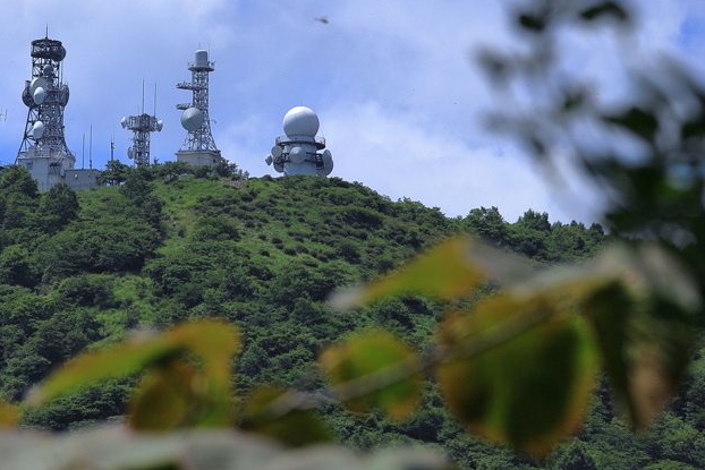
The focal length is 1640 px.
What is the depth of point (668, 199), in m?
0.607
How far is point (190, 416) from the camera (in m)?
0.648
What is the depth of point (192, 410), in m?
0.650
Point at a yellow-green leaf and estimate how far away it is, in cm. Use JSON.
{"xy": [518, 370], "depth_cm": 62.0}
